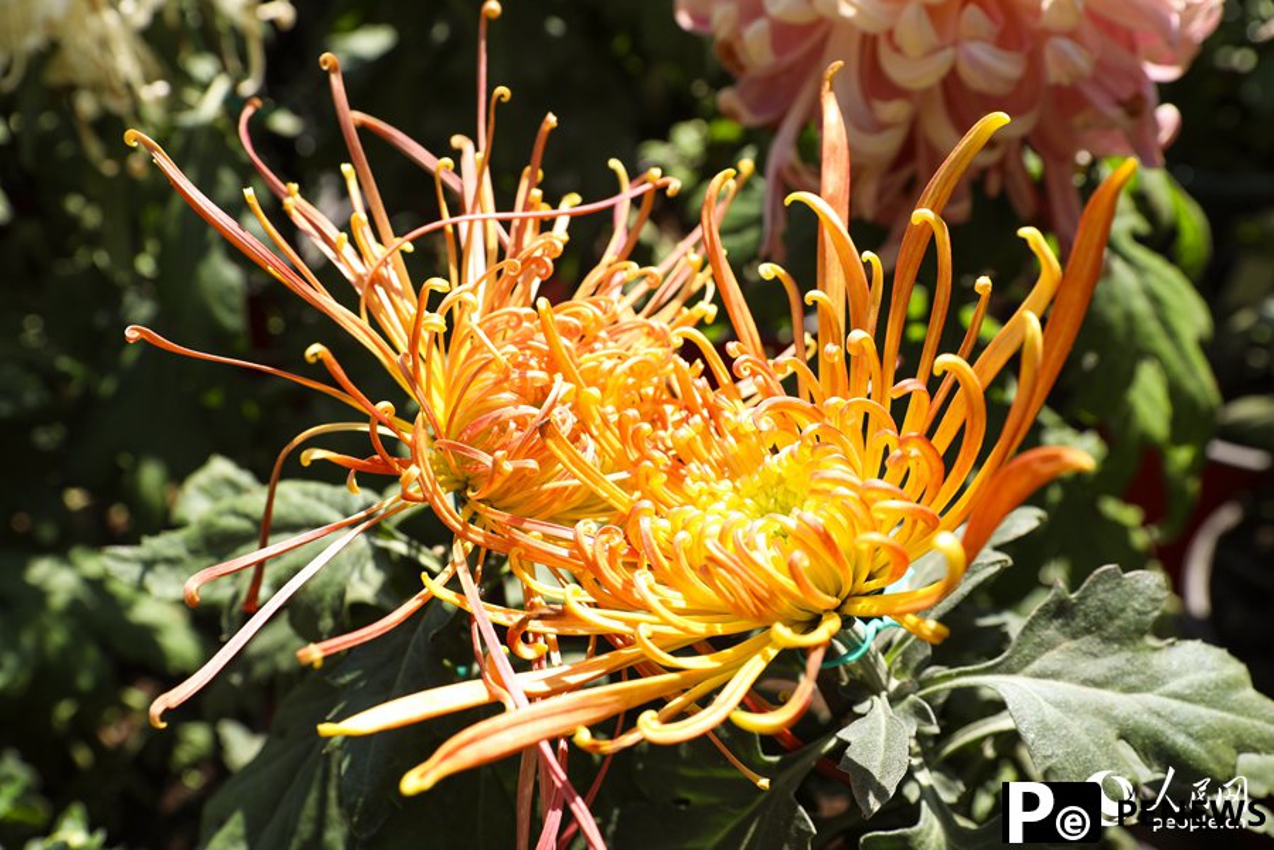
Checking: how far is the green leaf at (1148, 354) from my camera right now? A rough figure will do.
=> 51 cm
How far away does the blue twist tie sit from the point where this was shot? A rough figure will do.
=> 35 cm
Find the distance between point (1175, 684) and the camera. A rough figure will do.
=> 36 cm
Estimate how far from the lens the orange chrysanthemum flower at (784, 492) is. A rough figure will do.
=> 34 cm
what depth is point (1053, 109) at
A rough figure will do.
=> 45 cm
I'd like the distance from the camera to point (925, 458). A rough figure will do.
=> 31 cm
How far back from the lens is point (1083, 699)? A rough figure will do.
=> 36 cm
